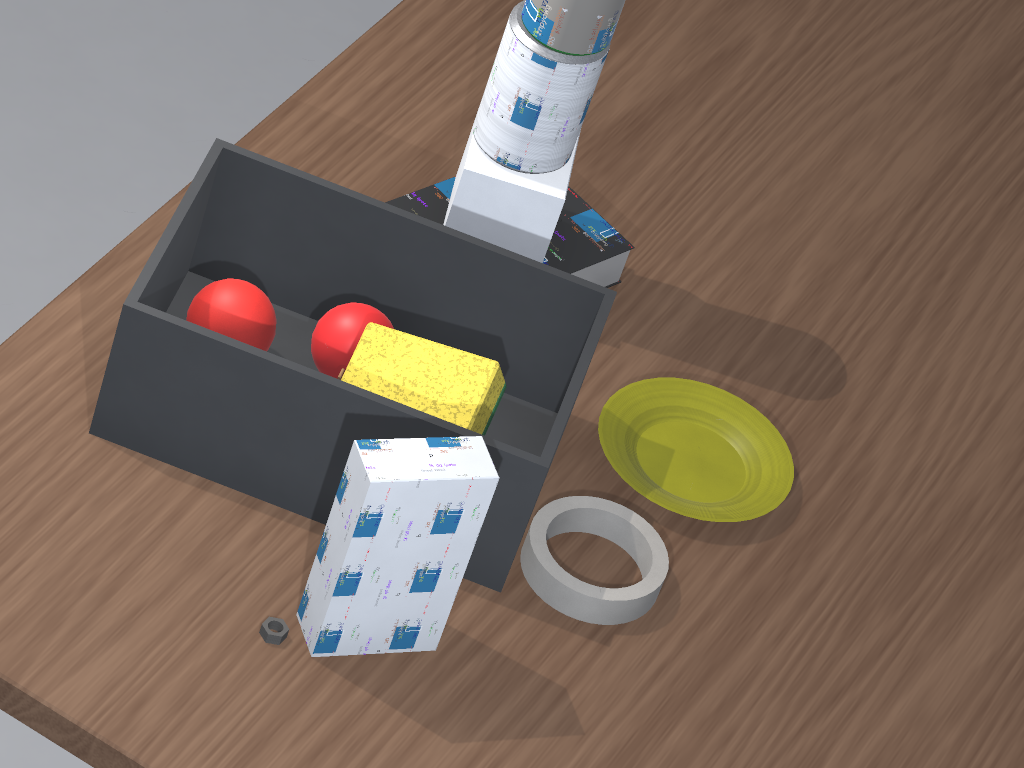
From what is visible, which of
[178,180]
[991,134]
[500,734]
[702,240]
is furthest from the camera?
[178,180]

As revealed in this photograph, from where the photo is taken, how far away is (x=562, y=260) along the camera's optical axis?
9.191ft

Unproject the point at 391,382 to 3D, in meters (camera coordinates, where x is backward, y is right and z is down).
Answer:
(-2.593, -0.082, -0.001)

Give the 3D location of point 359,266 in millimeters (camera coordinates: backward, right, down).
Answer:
(-2690, -108, -83)

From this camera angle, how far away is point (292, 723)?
244.2 centimetres

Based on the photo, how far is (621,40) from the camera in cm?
308.5

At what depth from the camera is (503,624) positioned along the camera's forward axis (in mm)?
2559

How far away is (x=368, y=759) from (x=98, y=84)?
5.327 ft

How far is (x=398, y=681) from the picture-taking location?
2495mm

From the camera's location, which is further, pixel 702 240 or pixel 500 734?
pixel 702 240

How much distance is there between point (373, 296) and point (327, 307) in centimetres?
3.8

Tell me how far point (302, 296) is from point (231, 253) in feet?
0.19

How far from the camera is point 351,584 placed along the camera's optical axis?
8.033ft

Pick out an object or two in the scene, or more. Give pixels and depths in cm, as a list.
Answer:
- can [534, 101]: 268.6 cm

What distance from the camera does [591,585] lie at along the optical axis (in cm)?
257.4

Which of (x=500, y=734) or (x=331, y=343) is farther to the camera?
(x=331, y=343)

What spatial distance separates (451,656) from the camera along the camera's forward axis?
252.4 cm

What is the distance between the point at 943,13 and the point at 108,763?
3.877 ft
